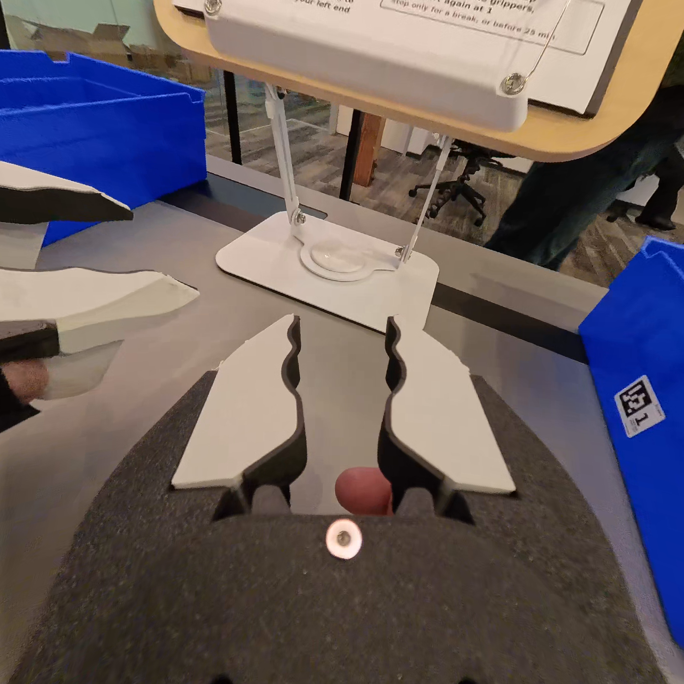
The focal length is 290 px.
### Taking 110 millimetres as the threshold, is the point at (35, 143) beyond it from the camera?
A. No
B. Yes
B.

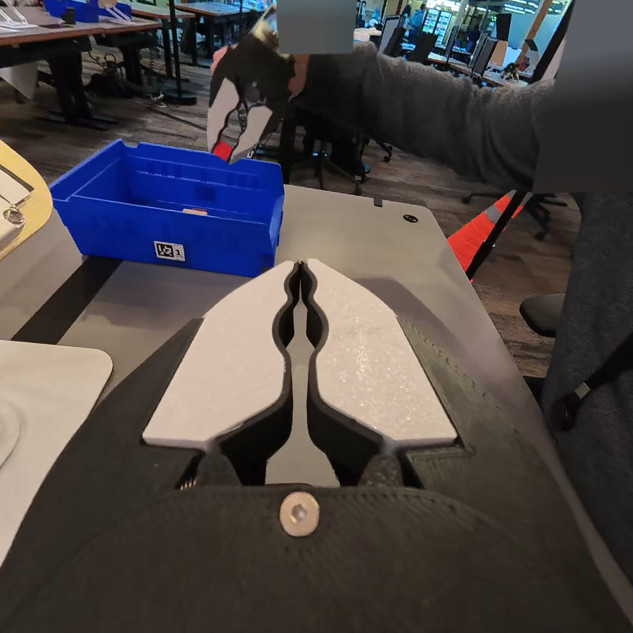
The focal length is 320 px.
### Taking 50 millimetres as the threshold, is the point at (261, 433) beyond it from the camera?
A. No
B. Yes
B.

